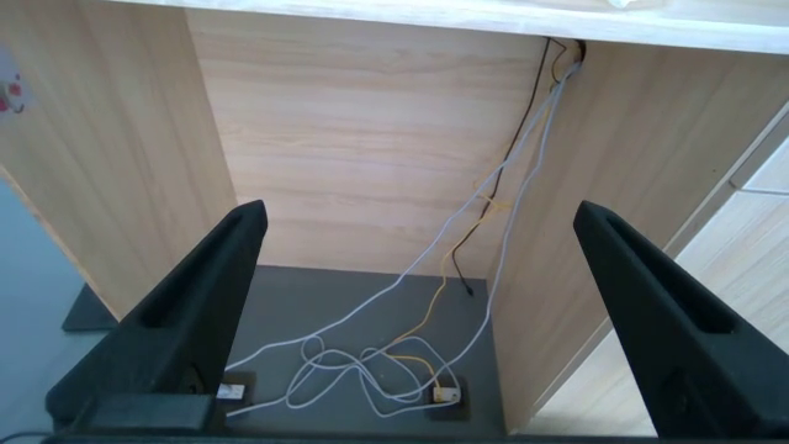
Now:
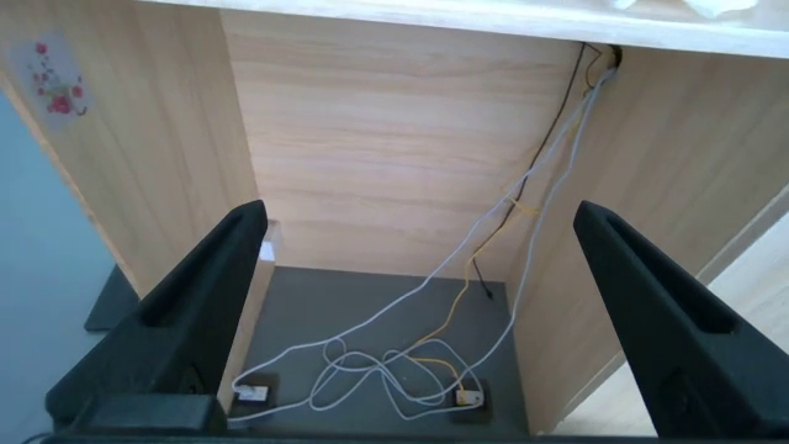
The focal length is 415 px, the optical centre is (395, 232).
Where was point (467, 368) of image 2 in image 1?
[445, 365]
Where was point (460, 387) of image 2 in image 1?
[436, 385]
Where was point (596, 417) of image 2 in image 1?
[564, 414]
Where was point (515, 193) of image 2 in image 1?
[489, 189]
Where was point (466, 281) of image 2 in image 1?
[444, 278]
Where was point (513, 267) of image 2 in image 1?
[493, 263]
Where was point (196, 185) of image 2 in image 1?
[160, 184]
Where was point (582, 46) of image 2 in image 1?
[548, 41]
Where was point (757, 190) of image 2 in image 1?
[699, 183]
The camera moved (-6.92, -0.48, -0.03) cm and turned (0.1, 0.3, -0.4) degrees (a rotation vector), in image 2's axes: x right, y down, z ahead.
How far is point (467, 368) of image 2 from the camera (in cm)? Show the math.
In image 1: (445, 365)
Lens distortion: small
Without the rotation = (445, 365) rotated by (-0.1, -0.3, 0.4) degrees = (442, 366)
Parallax in x = 442 - 467 = -25 px
Pixels from centre = 442 - 395 = 47 px
Depth = (focal length × move right - pixels from centre × move ahead) / parallax = (415 × (-6.92) - 47 × (-0.03)) / (-25) = (-2871.8 - (-1.41)) / (-25) = -2870.39 / (-25) = 114.8 cm
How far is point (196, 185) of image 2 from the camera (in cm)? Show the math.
In image 1: (160, 184)
Lens distortion: small
Without the rotation = (160, 184) rotated by (-0.1, -0.3, 0.4) degrees = (158, 183)
Parallax in x = 158 - 196 = -38 px
Pixels from centre = 158 - 395 = -237 px
Depth = (focal length × move right - pixels from centre × move ahead) / parallax = (415 × (-6.92) - (-237) × (-0.03)) / (-38) = (-2871.8 - 7.11) / (-38) = -2878.91 / (-38) = 75.8 cm
